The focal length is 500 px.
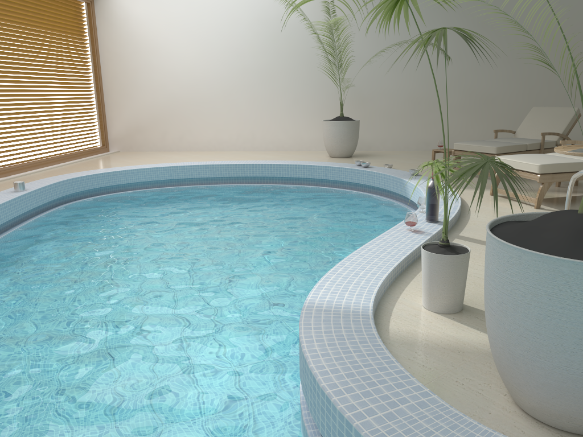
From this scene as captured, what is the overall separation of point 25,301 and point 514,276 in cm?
324

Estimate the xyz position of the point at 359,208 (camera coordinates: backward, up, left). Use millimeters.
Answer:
(-6166, 122, -831)

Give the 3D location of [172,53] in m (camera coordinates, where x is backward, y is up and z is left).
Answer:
(-9.92, 3.24, 2.33)

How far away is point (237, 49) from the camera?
9.74 meters

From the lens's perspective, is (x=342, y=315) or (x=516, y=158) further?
(x=516, y=158)

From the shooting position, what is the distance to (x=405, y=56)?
9.41 metres

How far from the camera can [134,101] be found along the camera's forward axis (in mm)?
10239

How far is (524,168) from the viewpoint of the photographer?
16.4 feet

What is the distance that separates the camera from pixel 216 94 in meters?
10.0

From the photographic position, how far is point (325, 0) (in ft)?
30.6

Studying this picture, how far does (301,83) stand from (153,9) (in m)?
3.20

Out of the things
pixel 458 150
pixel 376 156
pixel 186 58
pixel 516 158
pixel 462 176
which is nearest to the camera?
pixel 462 176

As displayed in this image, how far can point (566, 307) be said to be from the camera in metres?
1.49

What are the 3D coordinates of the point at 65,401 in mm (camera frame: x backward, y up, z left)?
(-2363, -857, 1057)

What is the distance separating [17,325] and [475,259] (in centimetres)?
301

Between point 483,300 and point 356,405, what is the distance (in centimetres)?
135

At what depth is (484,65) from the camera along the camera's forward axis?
927 cm

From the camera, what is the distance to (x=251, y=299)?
3504 millimetres

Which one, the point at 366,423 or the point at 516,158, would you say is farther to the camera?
the point at 516,158

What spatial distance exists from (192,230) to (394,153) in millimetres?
5249

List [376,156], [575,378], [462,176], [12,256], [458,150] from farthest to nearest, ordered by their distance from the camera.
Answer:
[376,156]
[458,150]
[12,256]
[462,176]
[575,378]

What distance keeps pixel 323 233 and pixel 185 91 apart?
6.13 metres

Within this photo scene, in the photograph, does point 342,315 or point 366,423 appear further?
point 342,315
